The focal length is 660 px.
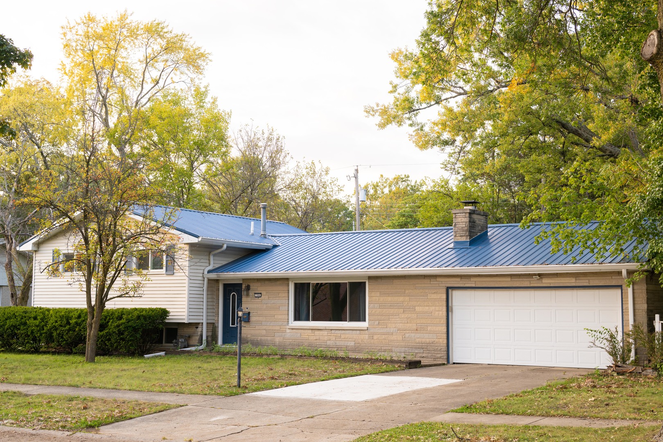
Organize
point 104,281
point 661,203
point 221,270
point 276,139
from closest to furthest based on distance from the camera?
point 661,203 < point 104,281 < point 221,270 < point 276,139

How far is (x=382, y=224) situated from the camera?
60.3 metres

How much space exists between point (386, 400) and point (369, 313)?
295 inches

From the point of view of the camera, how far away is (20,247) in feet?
77.3

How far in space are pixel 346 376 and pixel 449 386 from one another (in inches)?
97.7

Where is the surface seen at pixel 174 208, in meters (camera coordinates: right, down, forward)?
(-4.43, -0.36, 18.75)

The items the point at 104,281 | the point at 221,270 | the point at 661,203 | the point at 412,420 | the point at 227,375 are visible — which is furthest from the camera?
the point at 221,270

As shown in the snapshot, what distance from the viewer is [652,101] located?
498 inches

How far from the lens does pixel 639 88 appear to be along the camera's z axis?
1287 centimetres

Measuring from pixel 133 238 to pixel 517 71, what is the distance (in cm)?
1053

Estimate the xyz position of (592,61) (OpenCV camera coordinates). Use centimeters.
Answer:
(662, -406, 1686)

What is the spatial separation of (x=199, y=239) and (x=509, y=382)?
10.4 m

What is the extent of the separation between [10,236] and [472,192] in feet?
64.8

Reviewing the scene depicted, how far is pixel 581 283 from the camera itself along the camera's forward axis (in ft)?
51.1

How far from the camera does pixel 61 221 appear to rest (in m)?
19.5

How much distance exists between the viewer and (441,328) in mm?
17172

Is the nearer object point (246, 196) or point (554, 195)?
point (554, 195)

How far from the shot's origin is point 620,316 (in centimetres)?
1502

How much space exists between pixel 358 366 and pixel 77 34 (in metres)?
26.7

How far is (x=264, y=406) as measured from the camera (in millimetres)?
10430

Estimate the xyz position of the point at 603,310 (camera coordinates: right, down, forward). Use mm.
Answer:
(6270, 2049, 15289)

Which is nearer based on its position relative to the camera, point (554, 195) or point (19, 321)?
point (554, 195)
